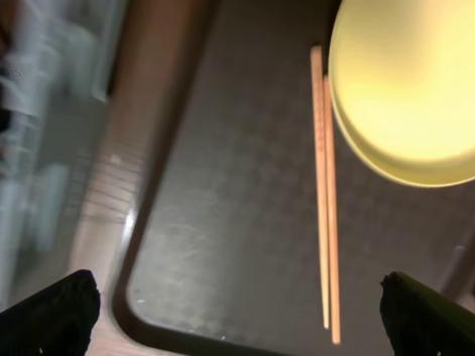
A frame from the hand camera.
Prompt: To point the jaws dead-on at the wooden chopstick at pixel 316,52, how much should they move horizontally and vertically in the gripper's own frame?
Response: 5.5 centimeters to the right, then 4.8 centimeters up

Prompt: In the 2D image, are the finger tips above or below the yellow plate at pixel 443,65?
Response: below

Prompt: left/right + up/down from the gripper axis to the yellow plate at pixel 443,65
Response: 14.9 centimeters to the right, then 4.0 centimeters up

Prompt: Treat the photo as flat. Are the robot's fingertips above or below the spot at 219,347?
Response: above

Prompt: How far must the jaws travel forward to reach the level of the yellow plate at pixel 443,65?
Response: 17.4 centimeters

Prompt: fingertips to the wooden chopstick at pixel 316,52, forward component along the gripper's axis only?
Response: 16.9 centimeters

